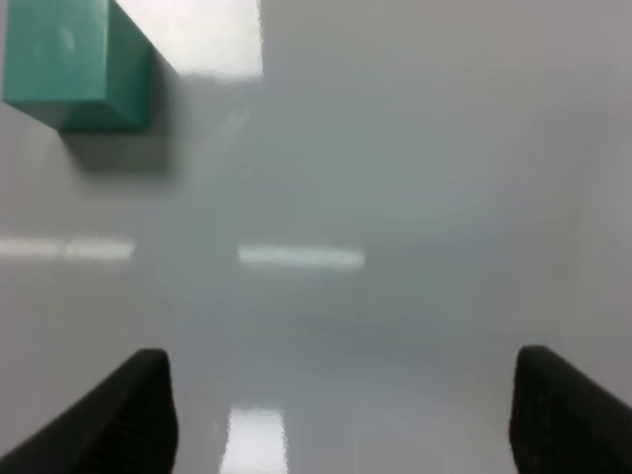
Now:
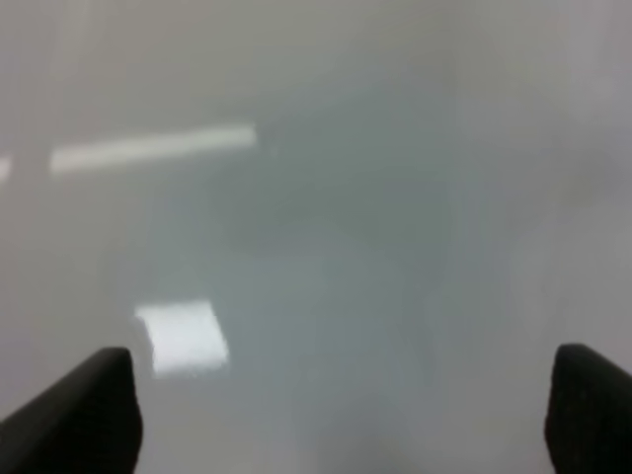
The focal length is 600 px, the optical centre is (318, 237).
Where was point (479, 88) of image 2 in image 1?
out of view
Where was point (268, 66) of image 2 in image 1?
[433, 110]
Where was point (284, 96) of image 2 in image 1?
[443, 138]
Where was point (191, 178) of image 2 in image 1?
[346, 201]
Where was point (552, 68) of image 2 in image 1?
out of view
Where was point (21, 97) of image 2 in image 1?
[222, 112]
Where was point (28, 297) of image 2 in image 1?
[184, 287]
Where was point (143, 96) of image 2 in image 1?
[320, 123]
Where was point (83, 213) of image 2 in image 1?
[248, 218]
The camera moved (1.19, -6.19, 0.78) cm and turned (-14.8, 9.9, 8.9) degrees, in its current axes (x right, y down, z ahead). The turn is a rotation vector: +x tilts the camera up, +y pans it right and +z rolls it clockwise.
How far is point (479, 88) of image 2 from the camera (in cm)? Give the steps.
Same point in image 1: out of view, so can't triangulate
Estimated depth: about 26.1 cm
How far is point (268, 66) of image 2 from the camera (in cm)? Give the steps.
Same point in image 1: (433, 110)
Lens distortion: small
Corrected for the turn = (433, 110) rotated by (14.8, -9.9, -8.9) degrees = (298, -72)
Disparity in y = -72 - 66 = -138 px
Pixels from centre = -72 - 237 = -309 px
Depth = (focal length * move down - pixels from centre * move ahead) / disparity = (600 * (-6.19) - (-309) * 0.78) / (-138) = (-3714 - (-241.02)) / (-138) = -3472.98 / (-138) = 25.2 cm
